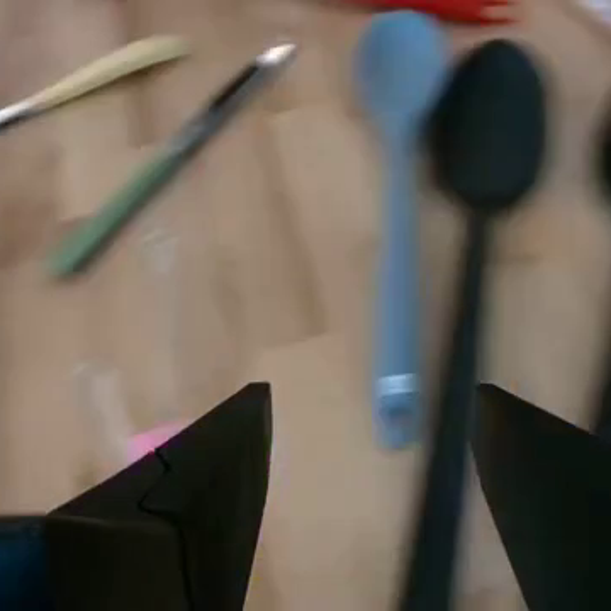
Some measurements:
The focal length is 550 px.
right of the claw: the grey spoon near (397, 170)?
yes
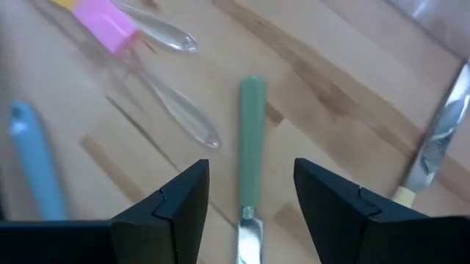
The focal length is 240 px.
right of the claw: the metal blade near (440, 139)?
yes
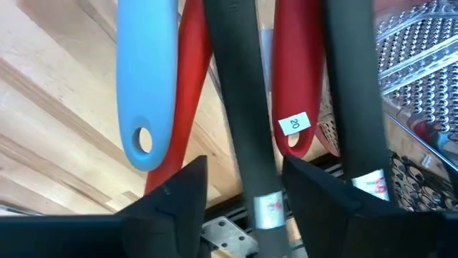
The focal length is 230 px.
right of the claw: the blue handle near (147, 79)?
no
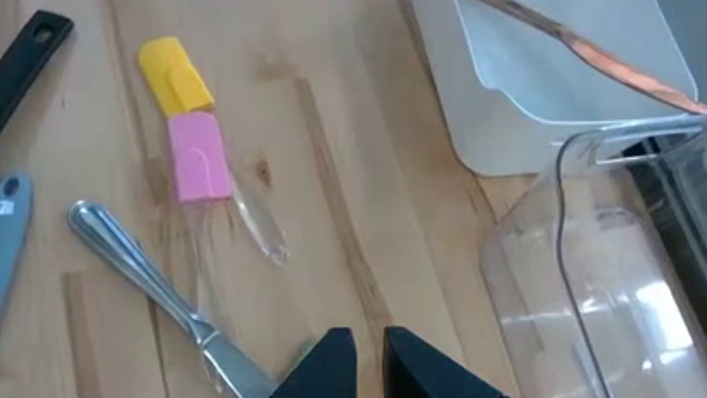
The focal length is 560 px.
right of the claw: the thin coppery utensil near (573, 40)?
yes
